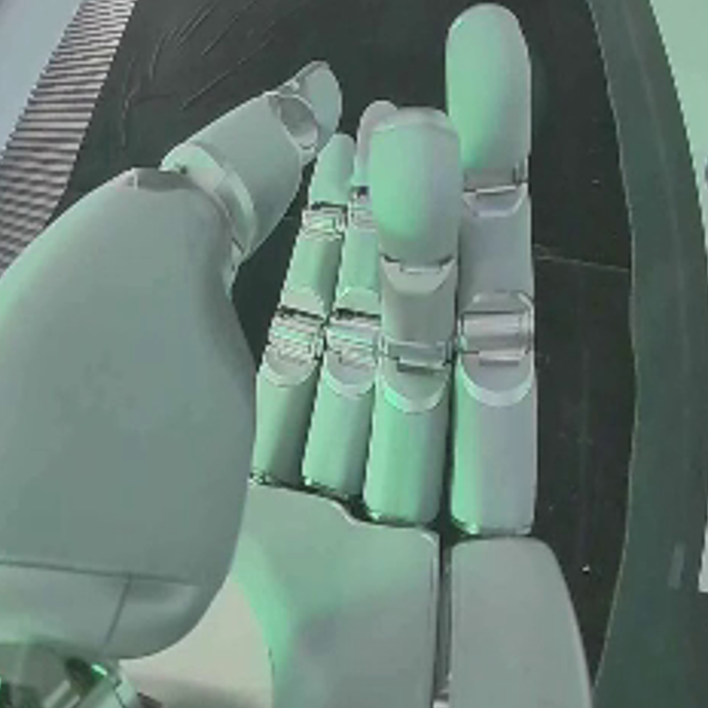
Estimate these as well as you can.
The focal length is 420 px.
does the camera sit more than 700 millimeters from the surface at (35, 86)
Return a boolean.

True

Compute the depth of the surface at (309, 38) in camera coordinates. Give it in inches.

39.0

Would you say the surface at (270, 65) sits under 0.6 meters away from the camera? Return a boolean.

False

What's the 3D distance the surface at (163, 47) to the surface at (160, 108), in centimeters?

24.5

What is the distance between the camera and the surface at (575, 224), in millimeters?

811

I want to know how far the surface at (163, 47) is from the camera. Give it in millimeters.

1092

